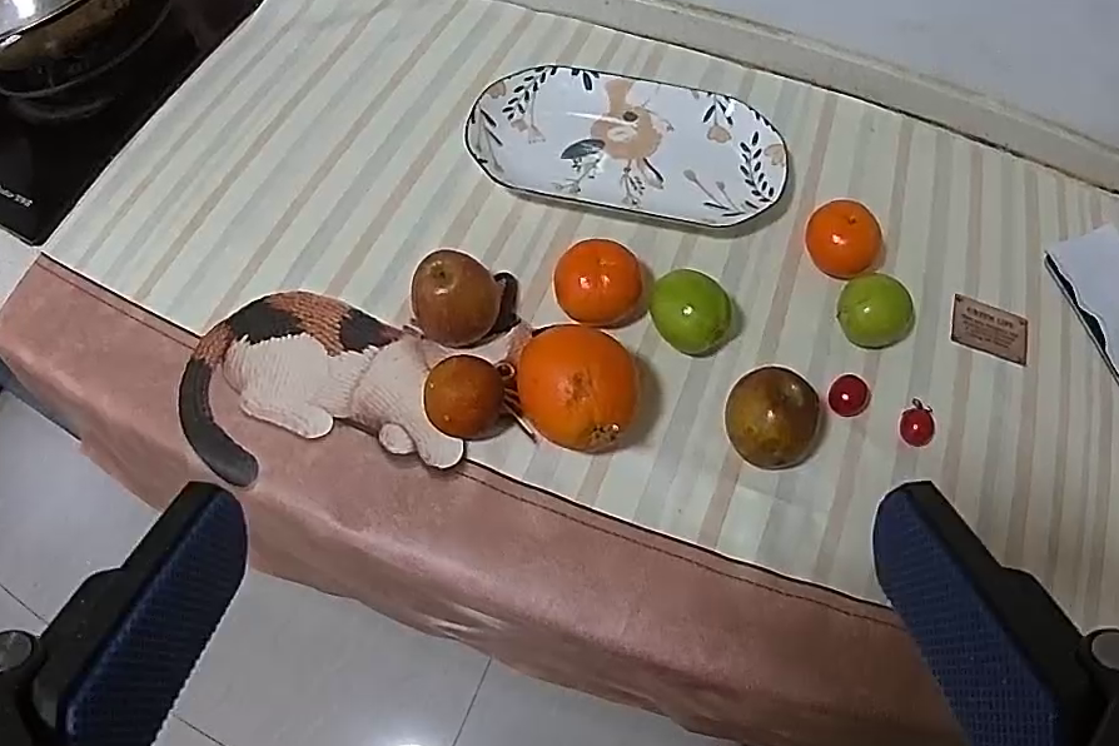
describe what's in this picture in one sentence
a patterned dish and a scattering of round orange, green, brown and red fruit sit on a striped cloth with a cat design, with two dark blue gripper fingers in the foreground.
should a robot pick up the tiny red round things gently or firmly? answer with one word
gently
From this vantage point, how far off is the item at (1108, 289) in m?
0.558 metres
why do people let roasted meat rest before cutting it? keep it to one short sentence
resting helps the meat hold on to its juices.
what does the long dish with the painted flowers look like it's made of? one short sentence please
it looks like glazed ceramic.
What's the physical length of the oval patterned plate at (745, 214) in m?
0.278 metres
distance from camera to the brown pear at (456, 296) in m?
0.513 metres
